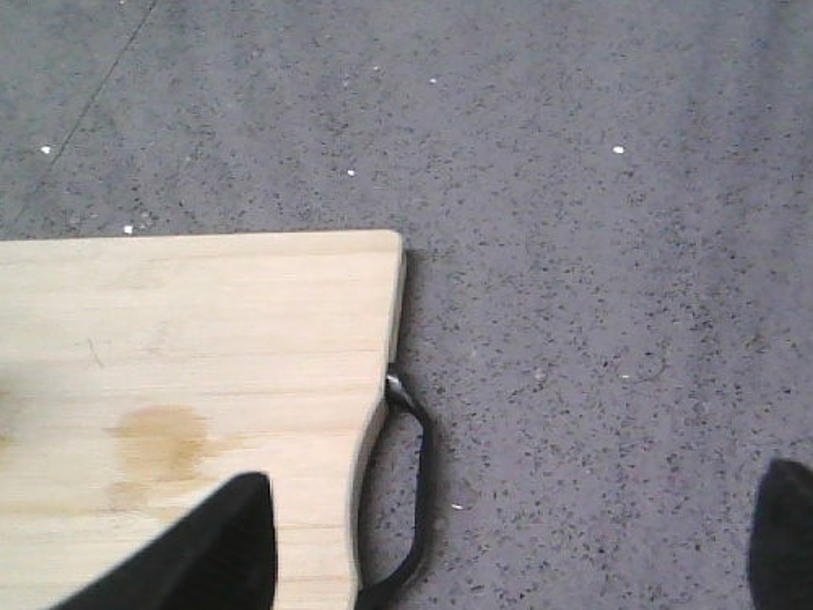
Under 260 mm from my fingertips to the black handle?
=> Yes
